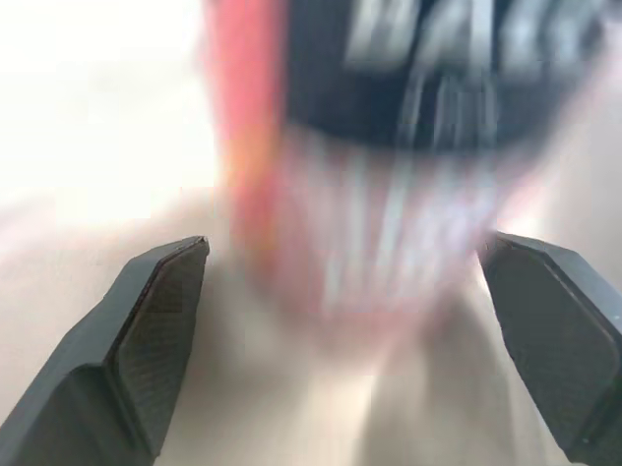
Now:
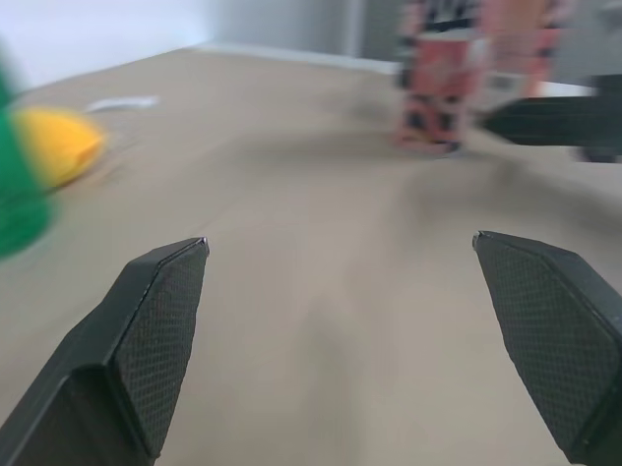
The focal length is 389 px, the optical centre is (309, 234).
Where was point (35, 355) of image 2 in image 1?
out of view
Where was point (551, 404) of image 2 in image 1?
on the gripper
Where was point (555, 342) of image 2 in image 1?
on the gripper
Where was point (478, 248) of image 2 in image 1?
on the gripper
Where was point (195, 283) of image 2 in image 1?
on the gripper
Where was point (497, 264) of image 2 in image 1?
on the gripper
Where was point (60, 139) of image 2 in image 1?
out of view
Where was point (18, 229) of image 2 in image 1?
out of view
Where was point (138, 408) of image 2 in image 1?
on the gripper
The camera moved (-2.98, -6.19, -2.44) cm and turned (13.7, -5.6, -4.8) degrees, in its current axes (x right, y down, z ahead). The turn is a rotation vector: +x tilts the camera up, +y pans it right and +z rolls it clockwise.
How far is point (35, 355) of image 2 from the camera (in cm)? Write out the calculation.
Match in image 1: out of view, so can't triangulate
Depth ≈ 15.4 cm
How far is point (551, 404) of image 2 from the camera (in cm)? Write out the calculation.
Match in image 1: it moves with the camera, so can't triangulate
Depth ≈ 7.0 cm
